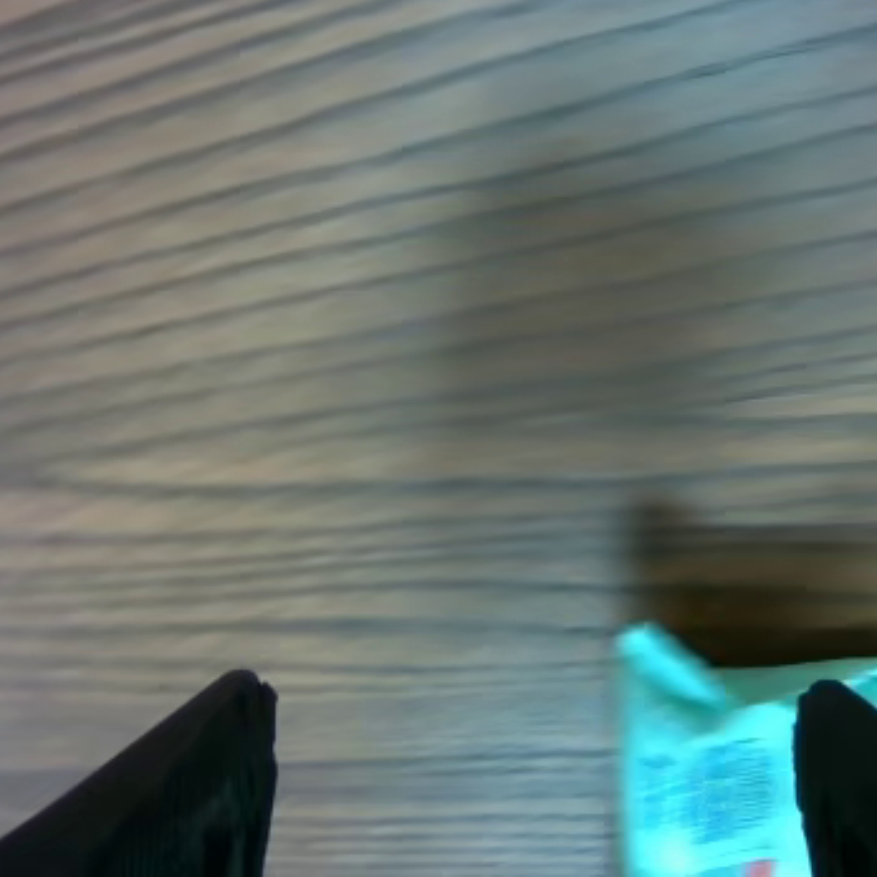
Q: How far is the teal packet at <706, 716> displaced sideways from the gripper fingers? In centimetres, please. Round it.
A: 3 cm to the right.
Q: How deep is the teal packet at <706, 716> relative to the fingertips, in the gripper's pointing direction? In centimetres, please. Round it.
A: 4 cm.
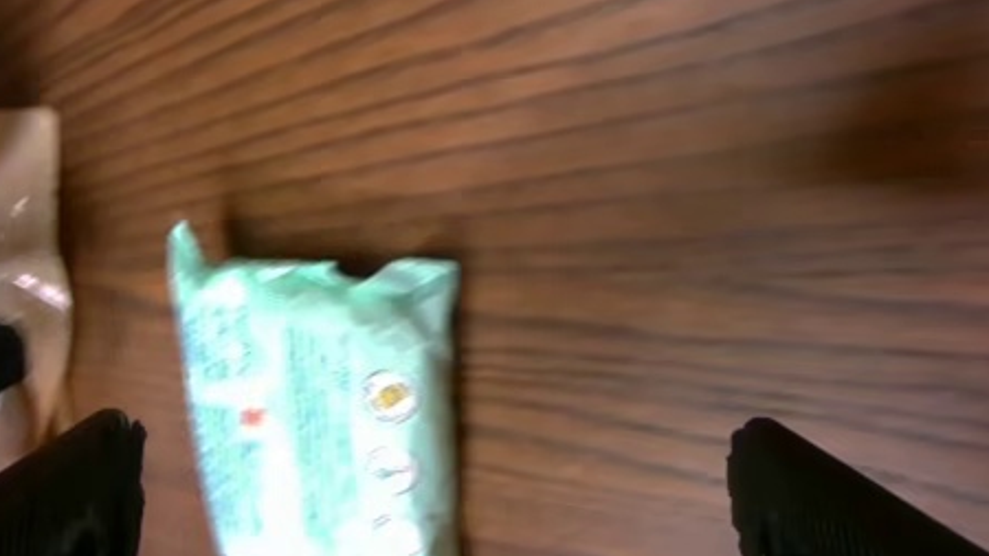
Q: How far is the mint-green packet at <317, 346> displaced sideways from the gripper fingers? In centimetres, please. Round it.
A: 3 cm to the left.
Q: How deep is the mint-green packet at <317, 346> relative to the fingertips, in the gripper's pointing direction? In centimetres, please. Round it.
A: 6 cm.
